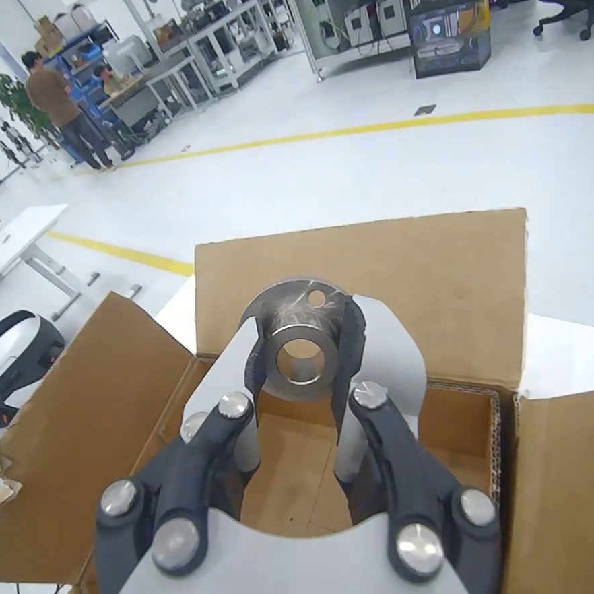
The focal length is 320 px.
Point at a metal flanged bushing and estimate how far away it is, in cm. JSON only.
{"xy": [300, 314], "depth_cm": 12.8}
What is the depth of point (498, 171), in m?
1.482
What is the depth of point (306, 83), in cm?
332.2
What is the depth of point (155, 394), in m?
0.308
